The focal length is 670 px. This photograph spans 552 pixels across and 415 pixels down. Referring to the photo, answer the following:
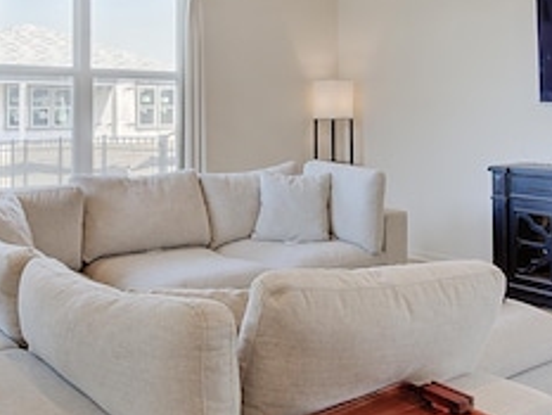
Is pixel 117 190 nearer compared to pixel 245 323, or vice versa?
pixel 245 323

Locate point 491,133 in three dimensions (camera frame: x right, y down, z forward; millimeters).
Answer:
(1621, -582, 5028)

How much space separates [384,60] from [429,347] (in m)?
4.64

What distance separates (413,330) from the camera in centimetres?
138

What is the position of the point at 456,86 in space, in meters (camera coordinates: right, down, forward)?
(1.42, -0.98, 5.22)

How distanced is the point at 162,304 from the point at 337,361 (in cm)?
35

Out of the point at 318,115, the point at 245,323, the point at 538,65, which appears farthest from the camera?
the point at 318,115

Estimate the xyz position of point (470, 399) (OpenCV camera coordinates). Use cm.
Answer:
(38, 36, 139)

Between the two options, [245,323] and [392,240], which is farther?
[392,240]

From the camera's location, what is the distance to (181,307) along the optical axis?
1.21m

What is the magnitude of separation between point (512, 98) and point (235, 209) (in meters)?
2.27

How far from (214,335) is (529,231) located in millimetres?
3754

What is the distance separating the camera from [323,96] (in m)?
5.85

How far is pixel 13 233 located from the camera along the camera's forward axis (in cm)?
300

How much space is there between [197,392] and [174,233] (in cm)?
277

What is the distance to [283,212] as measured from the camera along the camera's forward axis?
4.11 metres

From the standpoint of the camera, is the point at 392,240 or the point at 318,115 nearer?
the point at 392,240

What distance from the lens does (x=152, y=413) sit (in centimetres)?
125

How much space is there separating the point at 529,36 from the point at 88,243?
11.0 ft

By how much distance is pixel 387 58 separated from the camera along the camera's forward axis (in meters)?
5.73

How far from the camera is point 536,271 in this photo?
4547 mm

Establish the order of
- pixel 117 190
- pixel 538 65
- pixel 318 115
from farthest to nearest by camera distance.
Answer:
pixel 318 115 → pixel 538 65 → pixel 117 190

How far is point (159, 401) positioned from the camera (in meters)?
1.23
